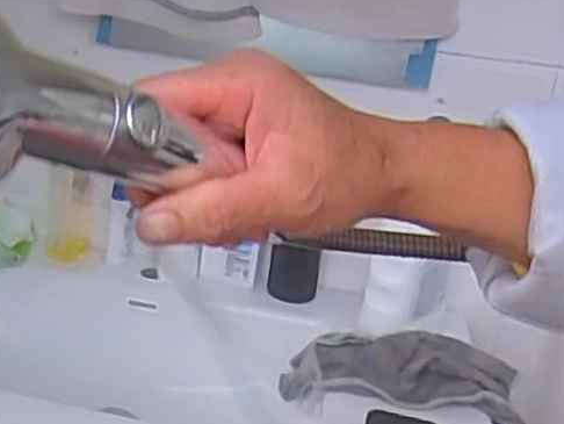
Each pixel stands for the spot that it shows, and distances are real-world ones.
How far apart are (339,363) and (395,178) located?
0.73m

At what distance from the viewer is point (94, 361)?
1154 mm

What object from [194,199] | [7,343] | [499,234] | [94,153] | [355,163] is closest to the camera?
[94,153]

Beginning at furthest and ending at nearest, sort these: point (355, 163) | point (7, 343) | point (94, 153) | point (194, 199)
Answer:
point (7, 343)
point (355, 163)
point (194, 199)
point (94, 153)

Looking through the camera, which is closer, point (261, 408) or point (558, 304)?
point (558, 304)

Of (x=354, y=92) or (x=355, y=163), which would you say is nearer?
(x=355, y=163)

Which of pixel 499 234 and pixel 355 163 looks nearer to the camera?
pixel 355 163

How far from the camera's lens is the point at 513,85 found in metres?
1.19

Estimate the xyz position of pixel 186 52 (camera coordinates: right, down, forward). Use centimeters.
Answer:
(-14.0, -23.3, 119.9)

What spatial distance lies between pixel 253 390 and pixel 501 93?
0.54 metres

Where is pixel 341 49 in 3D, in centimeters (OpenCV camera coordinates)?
(8.3, -22.8, 116.6)

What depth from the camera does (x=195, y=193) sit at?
0.945 feet

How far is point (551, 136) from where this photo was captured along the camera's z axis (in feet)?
1.13

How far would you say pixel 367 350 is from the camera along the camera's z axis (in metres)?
1.05

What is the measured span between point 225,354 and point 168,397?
0.327 feet

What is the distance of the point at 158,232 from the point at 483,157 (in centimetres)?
14.2

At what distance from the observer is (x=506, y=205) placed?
0.35 meters

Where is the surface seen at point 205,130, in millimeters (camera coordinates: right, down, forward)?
(-28, -30, 304)

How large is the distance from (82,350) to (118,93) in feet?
3.12

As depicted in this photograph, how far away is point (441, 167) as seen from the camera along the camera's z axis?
0.34 m

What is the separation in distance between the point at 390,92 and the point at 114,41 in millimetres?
409

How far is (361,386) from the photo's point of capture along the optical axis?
98.7 cm

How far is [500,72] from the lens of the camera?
118.9 centimetres
